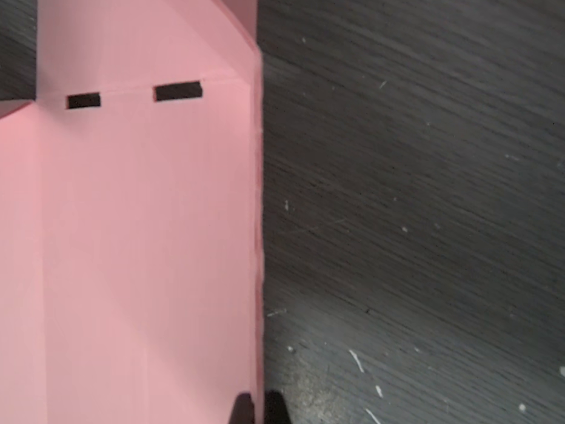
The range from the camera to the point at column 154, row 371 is 14 cm.
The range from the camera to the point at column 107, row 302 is 14 cm.
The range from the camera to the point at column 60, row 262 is 15 cm.
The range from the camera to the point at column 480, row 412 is 16 cm.
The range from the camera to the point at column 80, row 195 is 14 cm.
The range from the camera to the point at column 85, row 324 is 15 cm.
